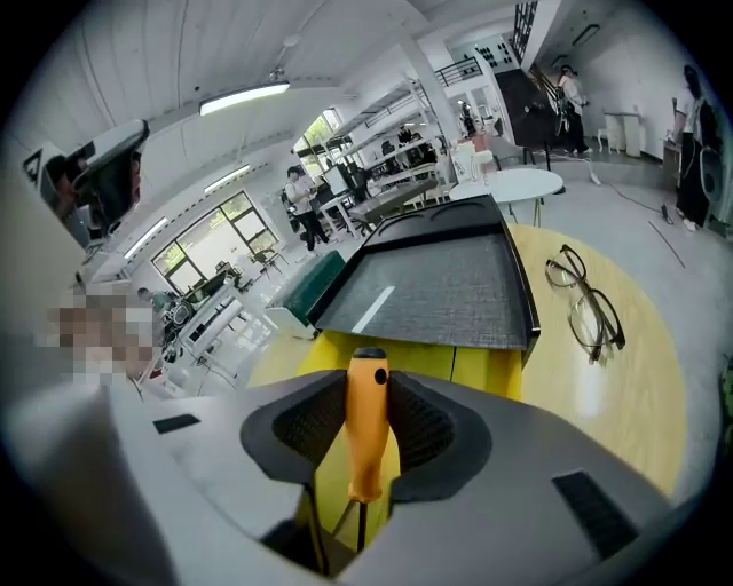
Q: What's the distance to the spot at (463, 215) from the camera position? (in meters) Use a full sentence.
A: From the viewpoint of this photo, the spot at (463, 215) is 0.205 meters away.
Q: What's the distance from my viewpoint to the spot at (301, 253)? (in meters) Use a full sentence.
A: Along the camera's viewing axis, the spot at (301, 253) is 4.303 meters out.
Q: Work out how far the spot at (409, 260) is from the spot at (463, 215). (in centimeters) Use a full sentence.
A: The distance from the spot at (409, 260) to the spot at (463, 215) is 9.8 centimeters.
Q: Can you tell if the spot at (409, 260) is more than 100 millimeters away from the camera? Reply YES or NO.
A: YES
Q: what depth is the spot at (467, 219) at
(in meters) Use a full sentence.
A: Looking through the camera, the spot at (467, 219) is about 0.192 meters away.
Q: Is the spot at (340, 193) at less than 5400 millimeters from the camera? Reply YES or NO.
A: YES
